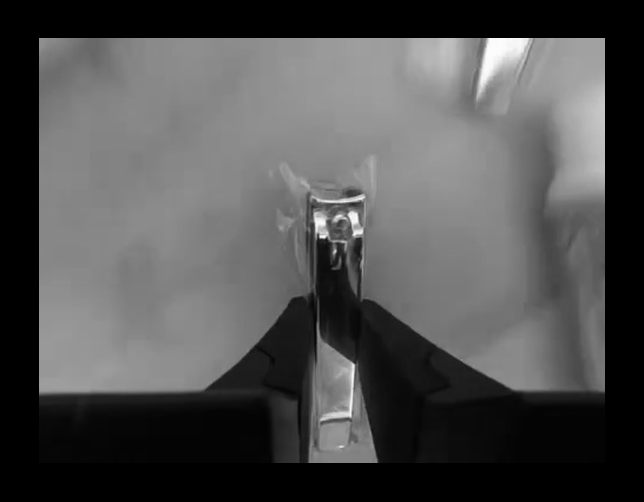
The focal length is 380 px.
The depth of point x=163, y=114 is 10.5 centimeters.
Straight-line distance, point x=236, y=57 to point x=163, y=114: 2.6 centimeters.
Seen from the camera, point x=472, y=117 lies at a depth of 11.4 centimeters.
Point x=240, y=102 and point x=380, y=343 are 7.6 centimeters apart.
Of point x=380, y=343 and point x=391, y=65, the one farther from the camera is point x=391, y=65.
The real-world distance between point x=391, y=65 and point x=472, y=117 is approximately 2.8 centimeters.
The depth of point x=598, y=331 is 12.1 centimeters.
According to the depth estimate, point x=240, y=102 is 10.7 centimeters from the camera.
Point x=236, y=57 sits 10.5 centimeters from the camera.
